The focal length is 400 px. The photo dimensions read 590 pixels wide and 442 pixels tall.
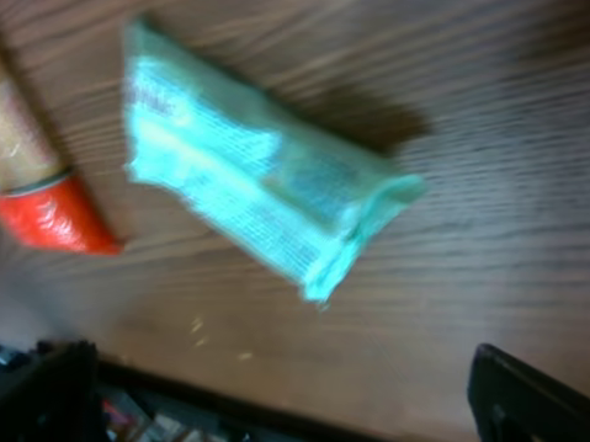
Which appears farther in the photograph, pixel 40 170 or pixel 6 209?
pixel 6 209

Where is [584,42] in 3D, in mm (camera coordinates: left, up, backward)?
(-79, 49, -111)

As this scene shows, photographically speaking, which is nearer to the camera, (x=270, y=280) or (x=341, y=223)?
(x=341, y=223)

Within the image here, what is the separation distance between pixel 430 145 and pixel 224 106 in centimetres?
7.9

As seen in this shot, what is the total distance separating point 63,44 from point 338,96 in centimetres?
14.2

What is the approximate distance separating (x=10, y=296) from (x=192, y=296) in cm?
37.4

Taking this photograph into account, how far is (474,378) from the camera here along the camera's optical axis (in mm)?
95

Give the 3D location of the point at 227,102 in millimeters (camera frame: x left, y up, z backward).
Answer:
(27, 47, -157)

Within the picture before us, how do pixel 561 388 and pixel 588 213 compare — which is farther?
pixel 588 213

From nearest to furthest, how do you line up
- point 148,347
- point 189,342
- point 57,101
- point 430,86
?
point 430,86, point 57,101, point 189,342, point 148,347

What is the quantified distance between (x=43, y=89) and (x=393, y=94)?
195mm

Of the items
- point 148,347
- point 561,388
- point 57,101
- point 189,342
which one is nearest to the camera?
point 561,388

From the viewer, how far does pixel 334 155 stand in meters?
0.146

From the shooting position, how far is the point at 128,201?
0.825ft

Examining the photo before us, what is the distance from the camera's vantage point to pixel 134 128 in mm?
191

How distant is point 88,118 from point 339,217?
159mm

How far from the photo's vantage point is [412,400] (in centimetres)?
25.8

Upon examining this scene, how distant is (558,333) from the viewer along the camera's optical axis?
176 mm

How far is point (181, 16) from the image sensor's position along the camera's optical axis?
155 millimetres

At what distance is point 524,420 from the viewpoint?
77 mm

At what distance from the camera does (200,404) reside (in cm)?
44.5

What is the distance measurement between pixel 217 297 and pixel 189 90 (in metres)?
0.164

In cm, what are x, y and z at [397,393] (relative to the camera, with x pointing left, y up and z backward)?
(-6.6, -11.2, -26.1)
